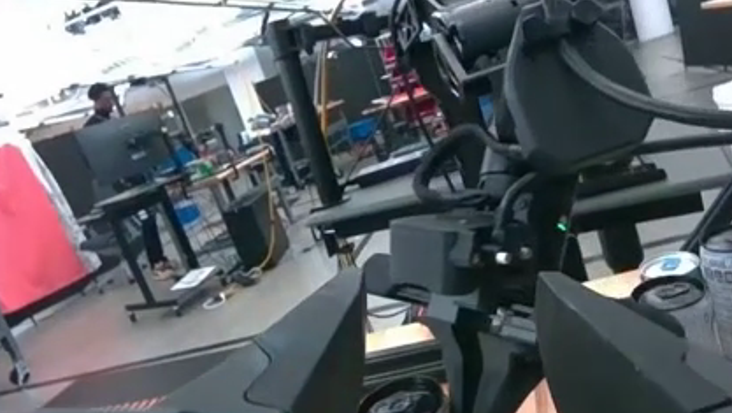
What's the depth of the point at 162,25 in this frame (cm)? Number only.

534.8

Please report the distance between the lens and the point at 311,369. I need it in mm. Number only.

67

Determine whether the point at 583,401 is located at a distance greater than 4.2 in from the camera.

No.

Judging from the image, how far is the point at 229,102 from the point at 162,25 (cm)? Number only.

92.7

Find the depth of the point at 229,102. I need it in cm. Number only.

542.9

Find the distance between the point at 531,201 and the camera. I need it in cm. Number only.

29.2

